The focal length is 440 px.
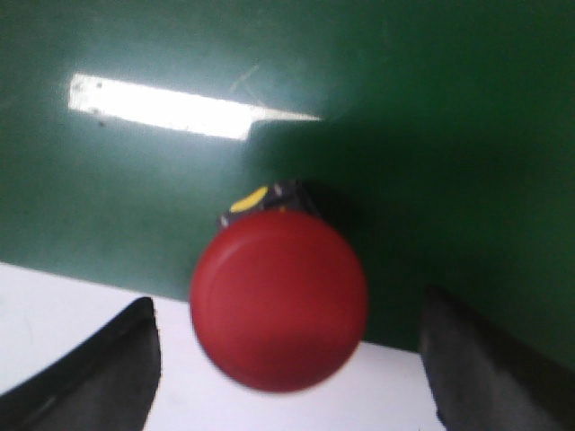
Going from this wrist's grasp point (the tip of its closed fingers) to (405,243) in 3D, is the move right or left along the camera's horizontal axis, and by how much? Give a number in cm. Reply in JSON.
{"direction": "right", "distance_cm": 4.2}

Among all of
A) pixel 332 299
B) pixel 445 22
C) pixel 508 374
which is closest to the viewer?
pixel 508 374

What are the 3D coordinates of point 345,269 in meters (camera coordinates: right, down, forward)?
(0.013, 0.014, 0.098)

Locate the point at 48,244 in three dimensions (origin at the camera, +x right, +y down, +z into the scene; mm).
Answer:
(-90, 15, 169)

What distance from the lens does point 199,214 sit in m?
0.165

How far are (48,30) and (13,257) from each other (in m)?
0.085

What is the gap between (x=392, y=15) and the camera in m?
0.154

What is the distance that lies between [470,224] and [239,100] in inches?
3.75

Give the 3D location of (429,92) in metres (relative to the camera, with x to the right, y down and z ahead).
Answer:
(0.051, -0.040, 0.157)

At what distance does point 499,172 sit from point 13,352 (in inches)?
10.41

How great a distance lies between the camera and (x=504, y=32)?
0.153 meters

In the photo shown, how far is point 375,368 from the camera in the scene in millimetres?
244

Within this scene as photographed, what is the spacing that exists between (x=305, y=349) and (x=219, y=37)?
0.370 feet

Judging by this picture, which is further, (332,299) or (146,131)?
(146,131)

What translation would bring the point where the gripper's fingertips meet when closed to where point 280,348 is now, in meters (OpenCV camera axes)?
(-0.004, -0.001, -0.022)

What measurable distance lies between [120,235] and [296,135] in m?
0.076

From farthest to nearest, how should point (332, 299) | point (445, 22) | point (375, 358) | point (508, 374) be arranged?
point (375, 358) > point (445, 22) > point (332, 299) > point (508, 374)

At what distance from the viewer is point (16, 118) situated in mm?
163

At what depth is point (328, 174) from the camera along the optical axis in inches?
6.37

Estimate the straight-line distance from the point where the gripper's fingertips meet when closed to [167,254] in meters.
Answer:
0.071

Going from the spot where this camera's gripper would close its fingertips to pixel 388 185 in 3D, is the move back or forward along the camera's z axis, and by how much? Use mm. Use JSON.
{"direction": "forward", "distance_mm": 45}

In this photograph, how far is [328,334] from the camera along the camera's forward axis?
0.095 meters

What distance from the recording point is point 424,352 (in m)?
0.112

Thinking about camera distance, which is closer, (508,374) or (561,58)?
(508,374)

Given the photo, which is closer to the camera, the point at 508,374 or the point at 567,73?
the point at 508,374

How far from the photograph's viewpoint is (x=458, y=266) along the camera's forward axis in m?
0.164
